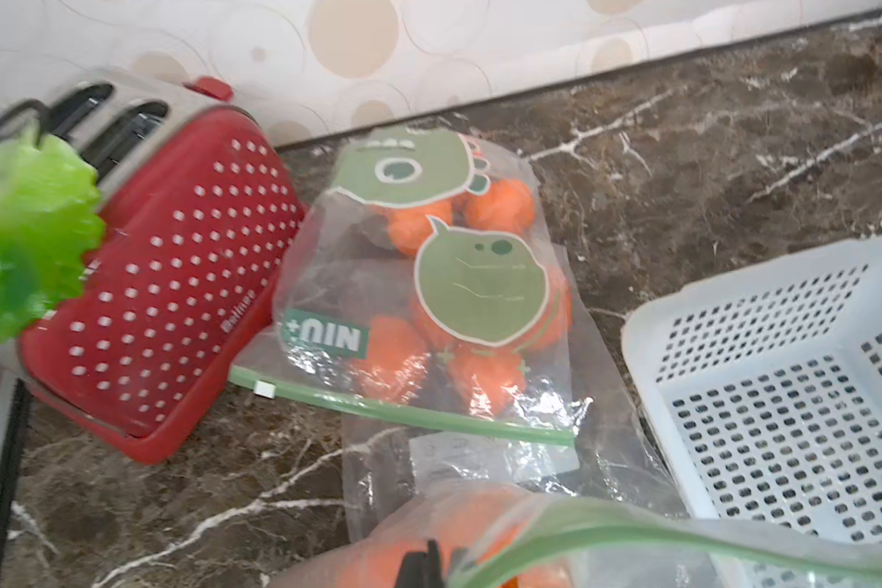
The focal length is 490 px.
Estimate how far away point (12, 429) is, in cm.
50.7
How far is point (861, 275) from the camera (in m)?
0.384
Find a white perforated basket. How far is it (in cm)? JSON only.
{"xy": [861, 405], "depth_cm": 41.3}
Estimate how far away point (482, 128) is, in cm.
61.2
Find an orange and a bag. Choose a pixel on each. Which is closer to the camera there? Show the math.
Orange: pixel (506, 207), depth ~ 44.9 cm
Bag: pixel (423, 296), depth ~ 39.4 cm
Comparison: 39.4 < 44.9
Closer: bag
